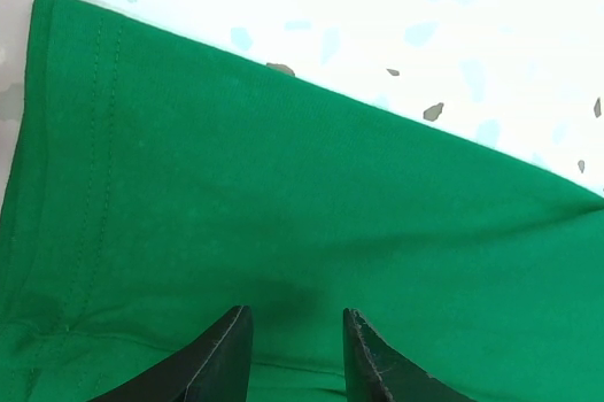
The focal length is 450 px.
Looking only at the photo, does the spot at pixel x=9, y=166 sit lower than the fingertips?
no
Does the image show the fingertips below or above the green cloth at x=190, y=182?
below
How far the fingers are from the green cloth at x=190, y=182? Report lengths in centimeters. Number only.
6.5
